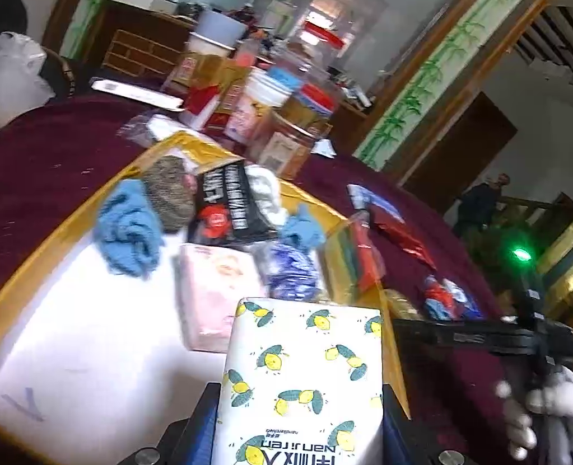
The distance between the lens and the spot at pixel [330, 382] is 4.0 in.
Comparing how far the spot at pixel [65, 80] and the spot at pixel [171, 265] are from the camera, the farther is the spot at pixel [65, 80].
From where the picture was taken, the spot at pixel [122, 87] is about 16.4 in away.
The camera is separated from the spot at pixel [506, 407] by 9.0 in.
